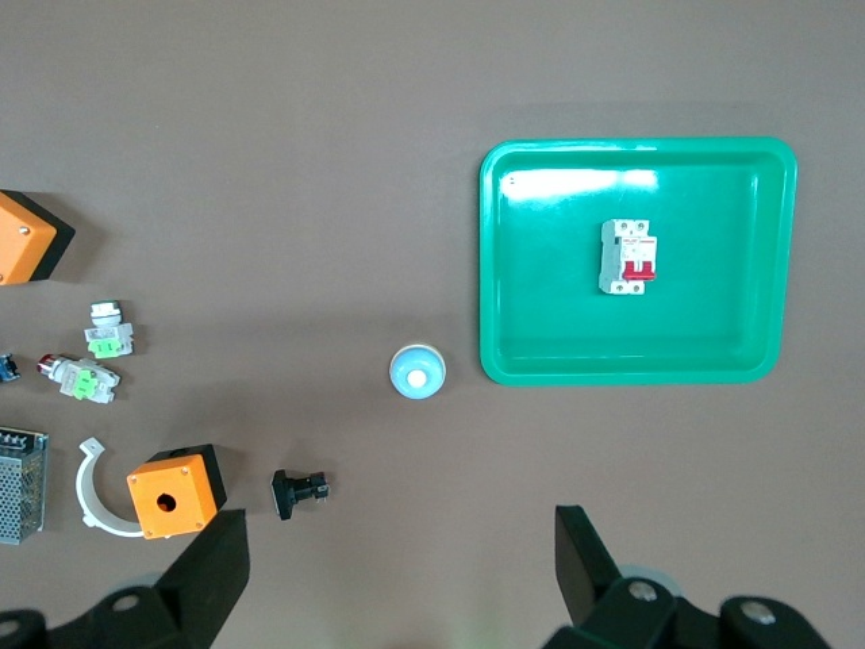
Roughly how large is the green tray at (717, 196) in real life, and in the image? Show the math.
Physical size ~ 33.3 cm
Opposite edges: (480, 261), (787, 261)
Size in the image = 787 - 480 = 307 px
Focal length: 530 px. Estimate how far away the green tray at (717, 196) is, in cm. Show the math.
Distance from the camera = focal length * physical size / size in the image = 530 * 33.3 / 307 = 57.5 cm
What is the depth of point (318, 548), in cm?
65.5
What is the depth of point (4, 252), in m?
0.524
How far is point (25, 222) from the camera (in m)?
0.523
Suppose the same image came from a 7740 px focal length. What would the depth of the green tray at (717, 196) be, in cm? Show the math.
Distance from the camera = focal length * physical size / size in the image = 7740 * 33.3 / 307 = 839.6 cm
